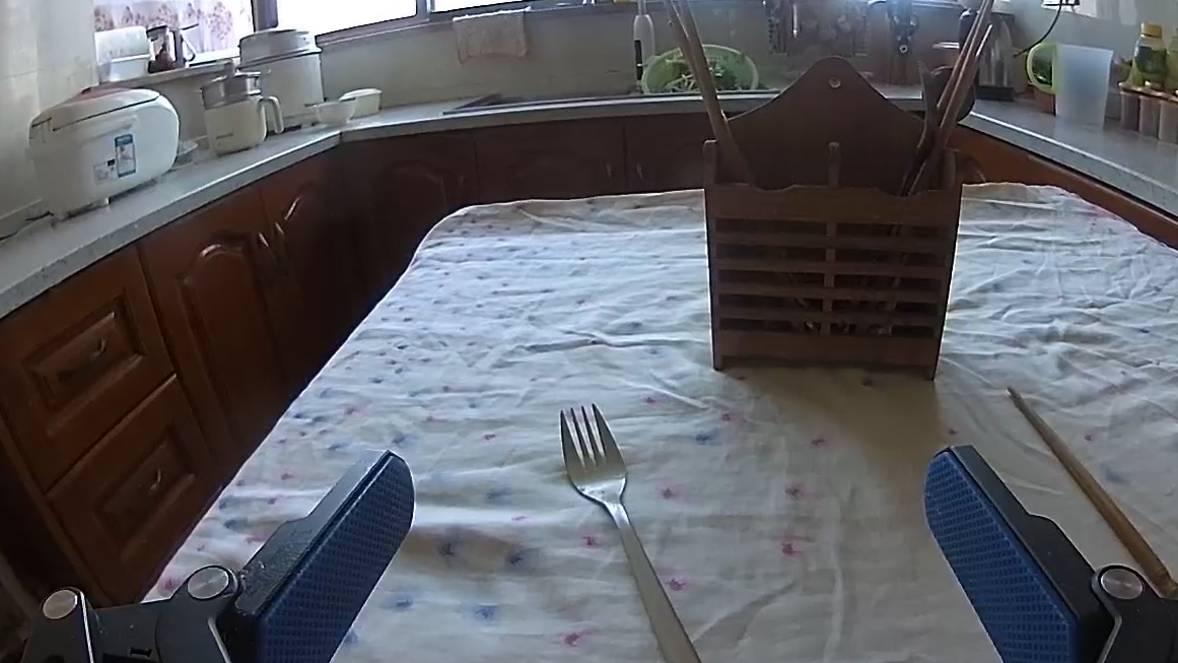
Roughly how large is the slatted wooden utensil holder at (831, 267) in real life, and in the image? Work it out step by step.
Physical size ≈ 19.3 cm
Edges: (825, 365), (837, 58)
Size in pixels = √((837 - 825)² + (365 - 58)²) = 307 px
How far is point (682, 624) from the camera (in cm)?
20.8
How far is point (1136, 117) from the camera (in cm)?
97.0
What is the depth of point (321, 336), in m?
1.30
